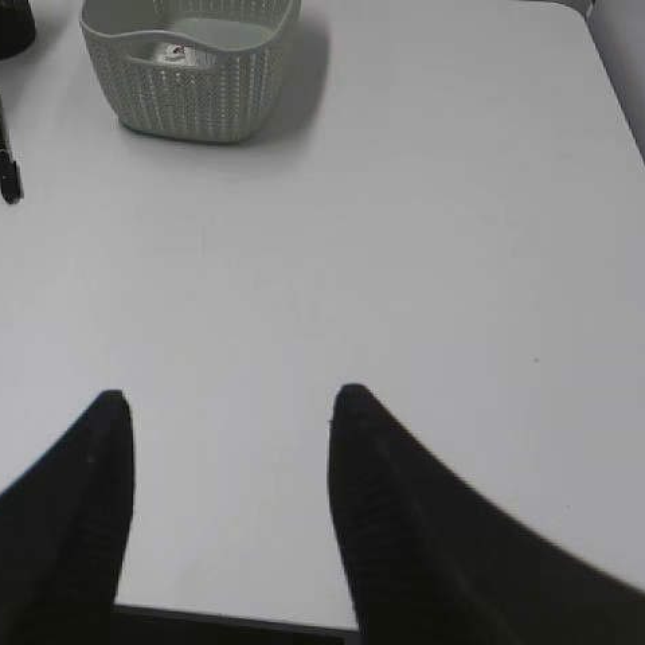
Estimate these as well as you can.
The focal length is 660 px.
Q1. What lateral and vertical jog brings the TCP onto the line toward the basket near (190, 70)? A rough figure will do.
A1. left: 0.02 metres / up: 0.03 metres

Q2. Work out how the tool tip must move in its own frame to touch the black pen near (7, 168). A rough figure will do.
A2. left: 0.16 metres / down: 0.04 metres / forward: 0.39 metres

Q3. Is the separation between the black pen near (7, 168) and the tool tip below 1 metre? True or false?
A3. true

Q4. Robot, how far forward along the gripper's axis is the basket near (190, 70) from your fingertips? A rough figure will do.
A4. 0.38 metres

